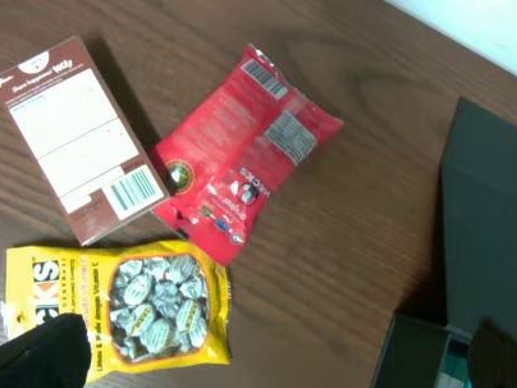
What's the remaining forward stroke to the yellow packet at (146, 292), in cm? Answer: 18.5 centimetres.
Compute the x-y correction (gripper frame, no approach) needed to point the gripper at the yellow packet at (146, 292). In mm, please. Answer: Left by 101 millimetres and down by 142 millimetres.
